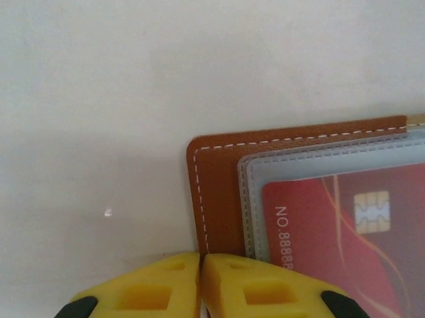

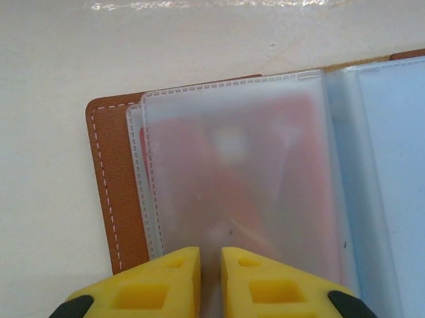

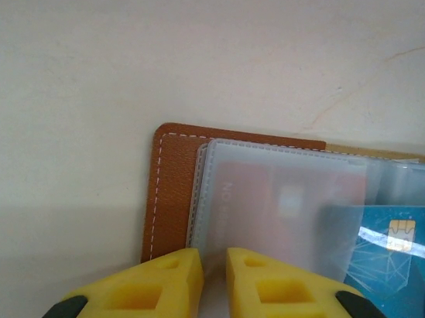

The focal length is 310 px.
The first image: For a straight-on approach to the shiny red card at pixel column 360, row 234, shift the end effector 1.5in to the right and 0.8in up.
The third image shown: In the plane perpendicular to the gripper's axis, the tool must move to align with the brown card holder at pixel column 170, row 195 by 0.5in to the left and 0.8in up.
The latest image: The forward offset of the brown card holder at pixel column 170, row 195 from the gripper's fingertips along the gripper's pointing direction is 0.3in.
